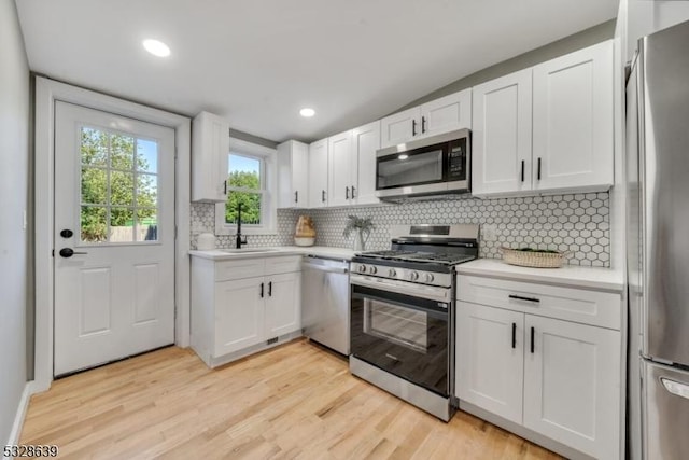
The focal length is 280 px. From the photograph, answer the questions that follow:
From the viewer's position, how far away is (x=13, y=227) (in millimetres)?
1477

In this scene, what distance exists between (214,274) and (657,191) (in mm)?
2575

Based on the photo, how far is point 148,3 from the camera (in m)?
1.47

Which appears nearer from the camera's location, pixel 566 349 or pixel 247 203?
pixel 566 349

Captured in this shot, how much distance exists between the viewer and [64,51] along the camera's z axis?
69.7 inches

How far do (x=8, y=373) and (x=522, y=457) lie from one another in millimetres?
2609

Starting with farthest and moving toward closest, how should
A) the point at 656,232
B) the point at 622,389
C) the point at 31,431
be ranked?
the point at 31,431 > the point at 622,389 > the point at 656,232

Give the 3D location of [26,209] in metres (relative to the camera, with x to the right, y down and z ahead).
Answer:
(-2.13, -0.14, 1.88)

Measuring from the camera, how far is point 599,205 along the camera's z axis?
1.76m

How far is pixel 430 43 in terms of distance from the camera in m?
1.90

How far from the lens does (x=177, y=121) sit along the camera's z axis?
2.63 metres

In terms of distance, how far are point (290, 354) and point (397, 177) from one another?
6.15 feet

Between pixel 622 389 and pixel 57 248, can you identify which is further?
pixel 57 248

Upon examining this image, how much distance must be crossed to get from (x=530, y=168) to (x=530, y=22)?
0.90 metres

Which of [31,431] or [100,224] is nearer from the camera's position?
[31,431]

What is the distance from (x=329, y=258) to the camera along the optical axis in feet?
8.53

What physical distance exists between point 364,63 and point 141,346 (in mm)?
3070

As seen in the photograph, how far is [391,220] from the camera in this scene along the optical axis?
2.86 metres

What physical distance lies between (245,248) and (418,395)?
2254 mm

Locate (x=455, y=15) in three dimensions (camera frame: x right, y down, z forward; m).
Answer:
(0.67, -1.28, 1.67)

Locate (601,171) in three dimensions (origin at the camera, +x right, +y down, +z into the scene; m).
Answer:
(1.41, -0.32, 1.54)

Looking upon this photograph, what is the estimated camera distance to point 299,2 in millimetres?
1531

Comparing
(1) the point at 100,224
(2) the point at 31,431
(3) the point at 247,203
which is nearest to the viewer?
(2) the point at 31,431
